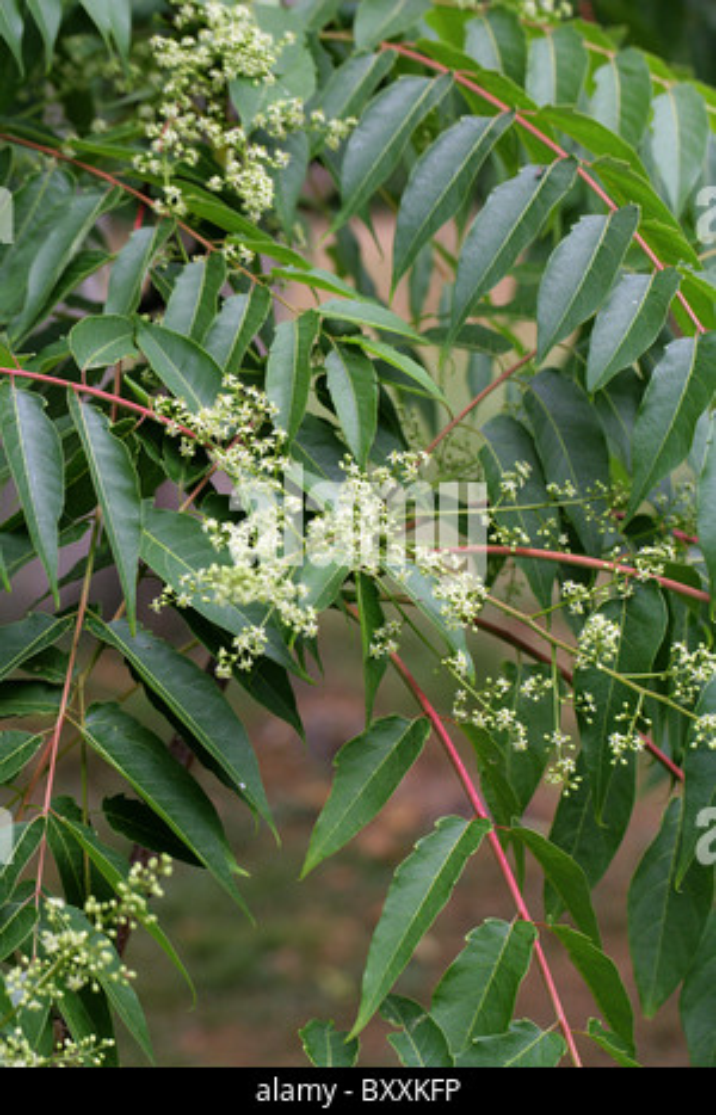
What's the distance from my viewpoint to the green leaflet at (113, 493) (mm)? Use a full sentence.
The green leaflet at (113, 493) lies at roughly 768 mm from the camera.

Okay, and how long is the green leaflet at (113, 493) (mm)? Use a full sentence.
The longest visible dimension of the green leaflet at (113, 493) is 98 mm.

